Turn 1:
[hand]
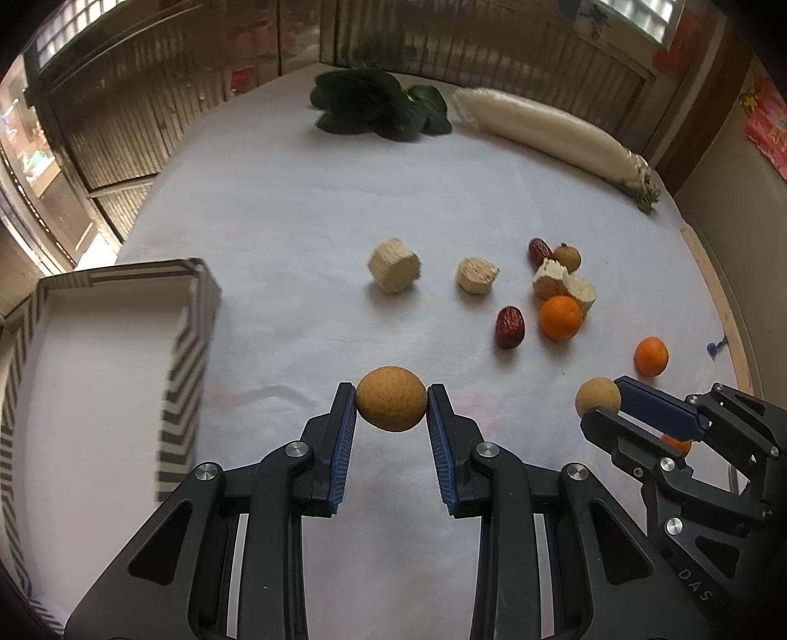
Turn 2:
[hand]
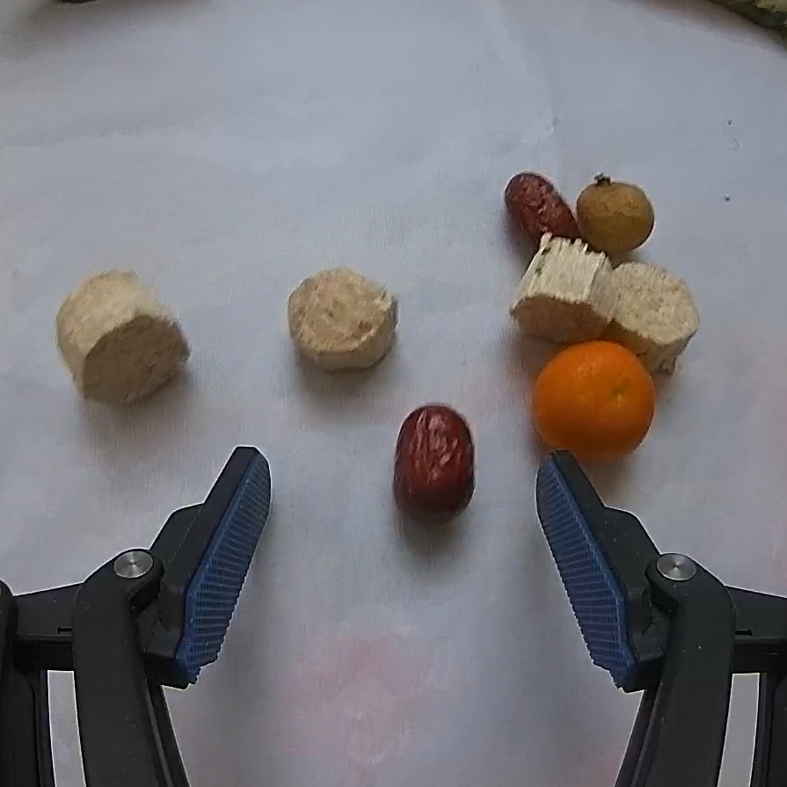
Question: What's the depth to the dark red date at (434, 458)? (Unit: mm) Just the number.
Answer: 117

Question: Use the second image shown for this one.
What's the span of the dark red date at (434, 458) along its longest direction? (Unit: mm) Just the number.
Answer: 26

